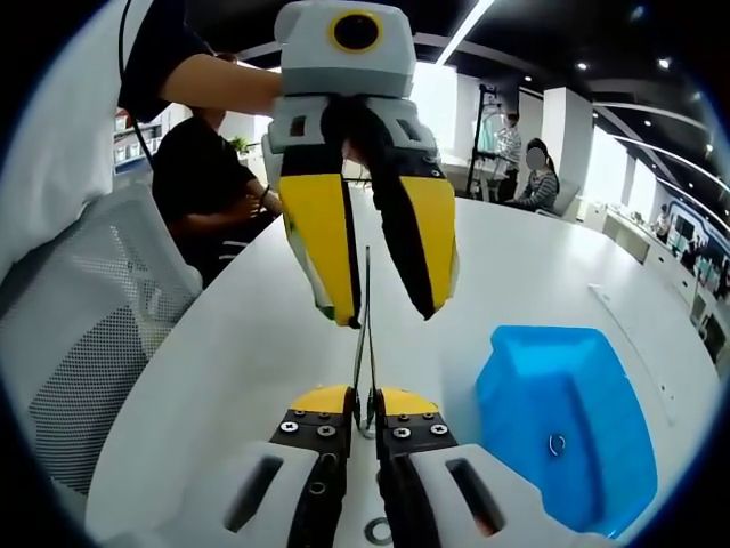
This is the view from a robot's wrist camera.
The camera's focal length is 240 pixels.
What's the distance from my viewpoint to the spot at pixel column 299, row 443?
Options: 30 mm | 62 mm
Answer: 62 mm
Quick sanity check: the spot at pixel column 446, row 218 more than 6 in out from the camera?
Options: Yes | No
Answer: No
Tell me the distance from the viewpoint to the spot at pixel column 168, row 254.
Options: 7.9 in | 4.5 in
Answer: 7.9 in
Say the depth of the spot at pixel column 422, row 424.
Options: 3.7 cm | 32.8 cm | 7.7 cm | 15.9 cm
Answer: 7.7 cm
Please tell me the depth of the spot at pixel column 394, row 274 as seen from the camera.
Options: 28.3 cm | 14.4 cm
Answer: 28.3 cm
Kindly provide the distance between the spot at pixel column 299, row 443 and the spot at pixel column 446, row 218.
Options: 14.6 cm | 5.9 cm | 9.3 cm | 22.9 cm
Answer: 9.3 cm
